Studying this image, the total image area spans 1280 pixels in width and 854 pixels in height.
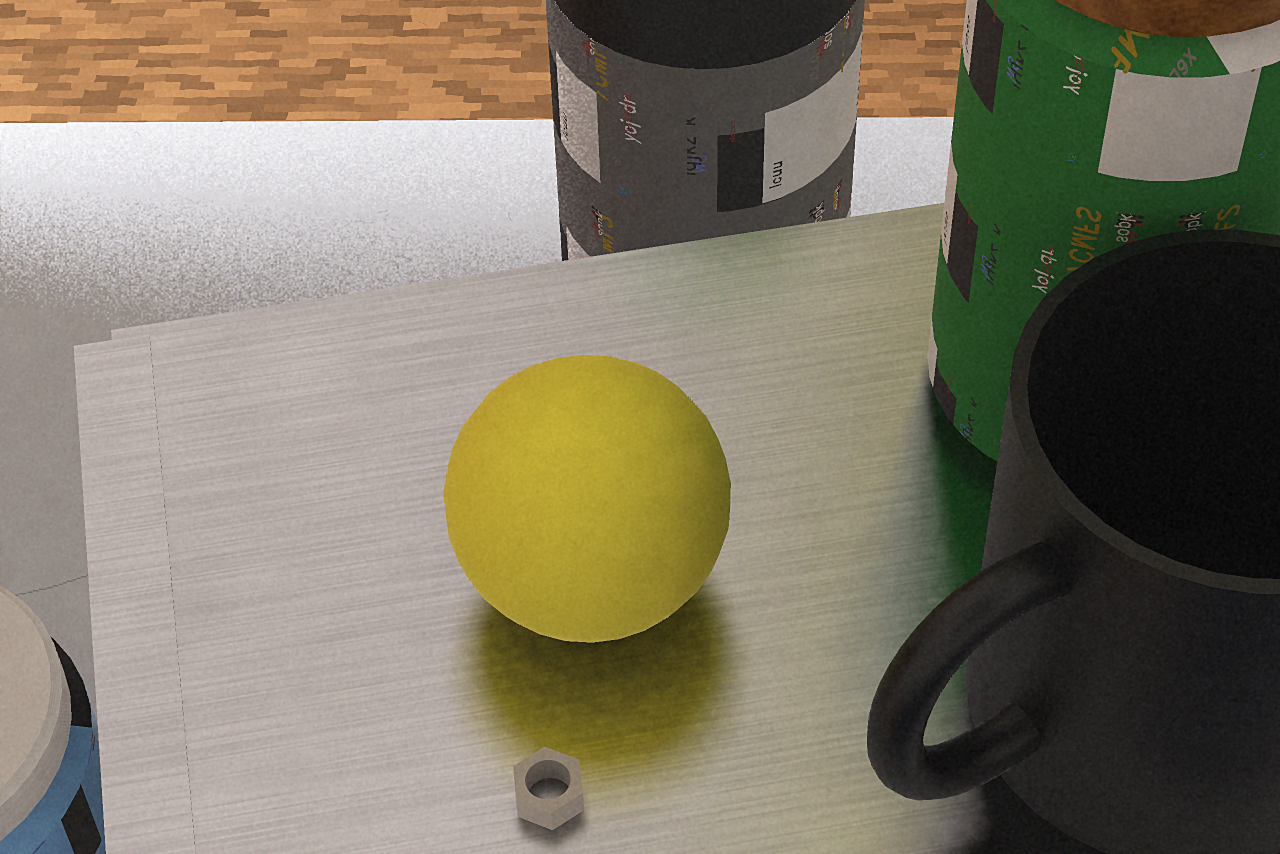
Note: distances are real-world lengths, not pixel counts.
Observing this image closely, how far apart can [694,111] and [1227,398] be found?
0.725ft

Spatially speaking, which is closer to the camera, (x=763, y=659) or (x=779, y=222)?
(x=763, y=659)

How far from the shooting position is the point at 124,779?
48.8 centimetres

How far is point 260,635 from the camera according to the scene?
0.509 metres

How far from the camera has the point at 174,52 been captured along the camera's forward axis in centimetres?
186.8

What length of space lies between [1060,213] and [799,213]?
0.247 m

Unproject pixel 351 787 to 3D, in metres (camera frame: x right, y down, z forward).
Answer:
(-0.056, 0.070, 0.486)

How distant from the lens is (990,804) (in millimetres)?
481

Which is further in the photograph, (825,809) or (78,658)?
(78,658)

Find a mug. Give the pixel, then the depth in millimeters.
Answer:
[1114, 623], 421 millimeters

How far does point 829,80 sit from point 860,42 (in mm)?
21

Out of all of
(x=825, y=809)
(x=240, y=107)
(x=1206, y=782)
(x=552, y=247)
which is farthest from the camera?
(x=240, y=107)

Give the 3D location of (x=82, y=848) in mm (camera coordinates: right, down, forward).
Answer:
(-128, 97, 573)

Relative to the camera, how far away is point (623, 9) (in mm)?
643

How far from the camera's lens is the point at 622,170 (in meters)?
0.690

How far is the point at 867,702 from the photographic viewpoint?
0.496 meters

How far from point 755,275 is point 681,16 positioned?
0.330ft

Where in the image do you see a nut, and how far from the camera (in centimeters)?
(545, 769), 48.4 centimeters

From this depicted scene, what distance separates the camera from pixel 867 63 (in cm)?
184.6
